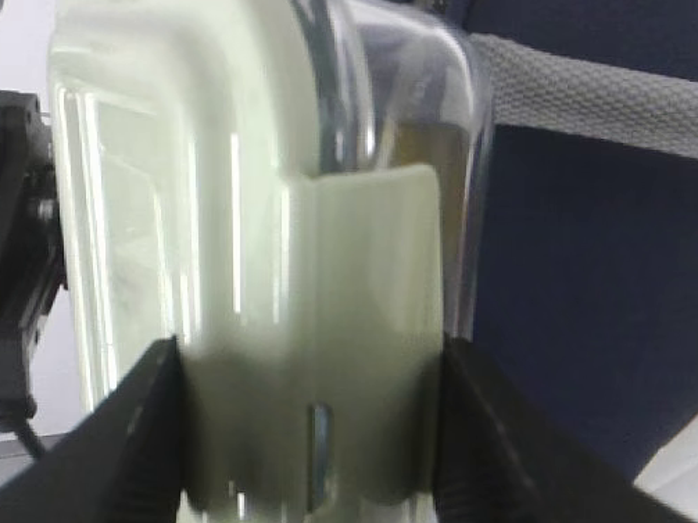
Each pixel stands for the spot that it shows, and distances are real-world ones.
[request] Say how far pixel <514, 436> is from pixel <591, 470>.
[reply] about 0.4 inches
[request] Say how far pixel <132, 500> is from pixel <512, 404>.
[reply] about 2.0 inches
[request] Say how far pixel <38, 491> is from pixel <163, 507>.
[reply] about 1.0 inches
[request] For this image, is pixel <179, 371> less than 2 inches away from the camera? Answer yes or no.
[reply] no
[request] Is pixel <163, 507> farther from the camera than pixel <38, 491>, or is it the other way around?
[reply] pixel <163, 507>
